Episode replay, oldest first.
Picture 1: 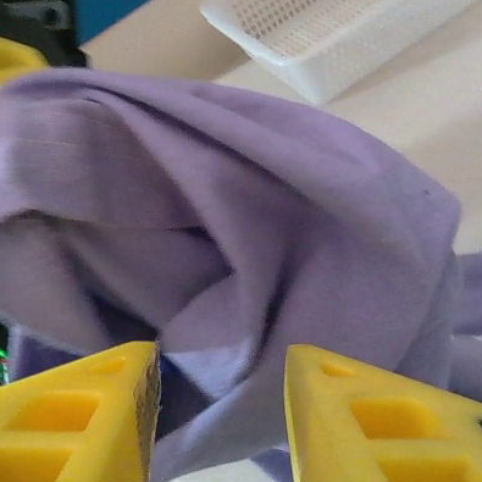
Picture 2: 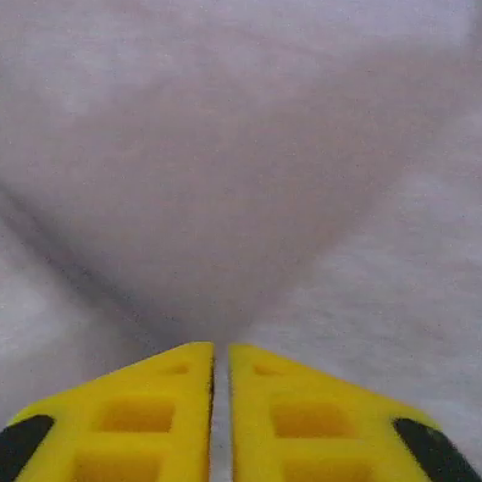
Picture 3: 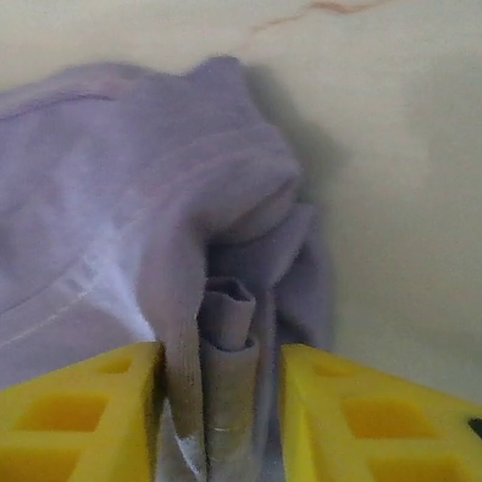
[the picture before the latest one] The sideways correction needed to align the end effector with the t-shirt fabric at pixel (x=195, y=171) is 7mm left.
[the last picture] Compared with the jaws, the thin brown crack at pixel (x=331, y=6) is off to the right.
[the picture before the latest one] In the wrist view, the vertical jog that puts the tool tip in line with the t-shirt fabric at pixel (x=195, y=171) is 20mm up.
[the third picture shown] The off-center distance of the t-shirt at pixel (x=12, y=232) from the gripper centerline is 52mm left.
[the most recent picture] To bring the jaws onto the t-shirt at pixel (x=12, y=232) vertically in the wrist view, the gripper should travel 10mm up.
